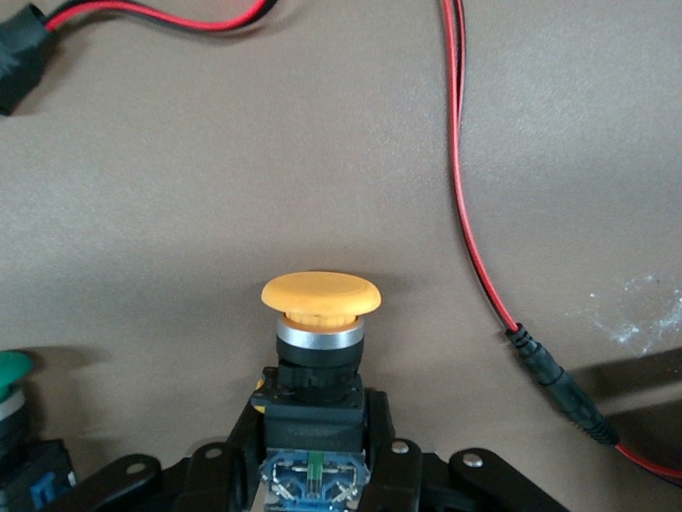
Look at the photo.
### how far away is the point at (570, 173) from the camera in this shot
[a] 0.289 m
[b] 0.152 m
b

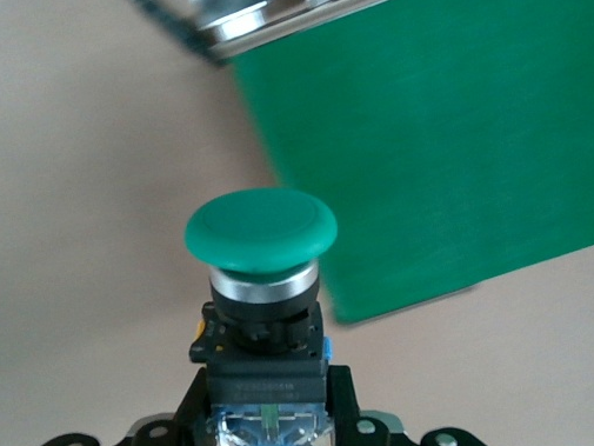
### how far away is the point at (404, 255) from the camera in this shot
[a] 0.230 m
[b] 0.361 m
a

